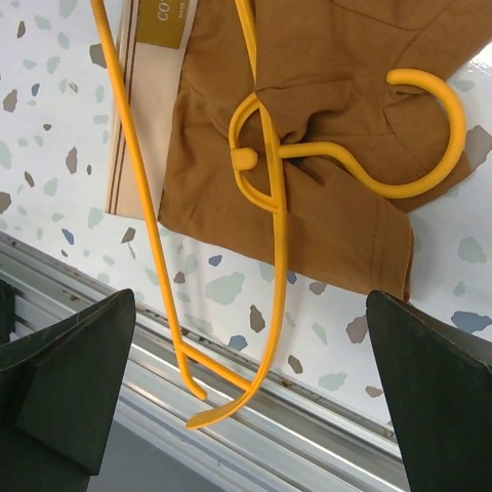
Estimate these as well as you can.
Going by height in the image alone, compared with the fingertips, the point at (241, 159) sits higher.
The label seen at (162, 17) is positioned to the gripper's left.
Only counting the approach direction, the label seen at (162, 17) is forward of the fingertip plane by 142 mm.
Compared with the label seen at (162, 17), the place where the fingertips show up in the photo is lower.
